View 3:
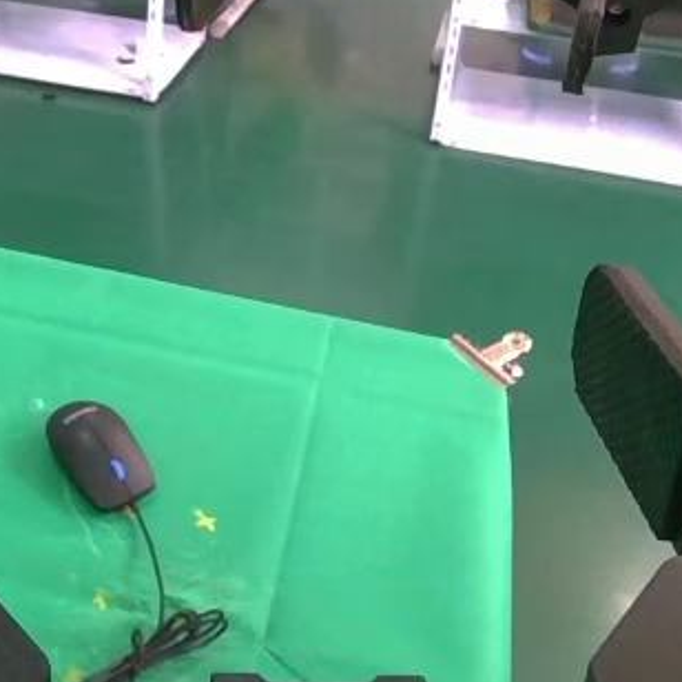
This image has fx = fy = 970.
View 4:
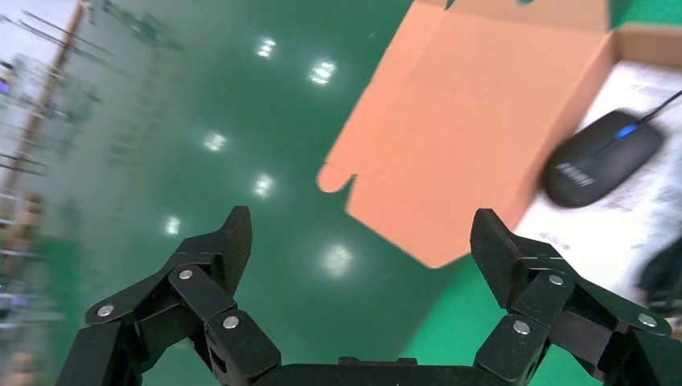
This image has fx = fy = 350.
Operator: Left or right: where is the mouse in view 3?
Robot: left
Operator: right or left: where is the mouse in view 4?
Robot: right
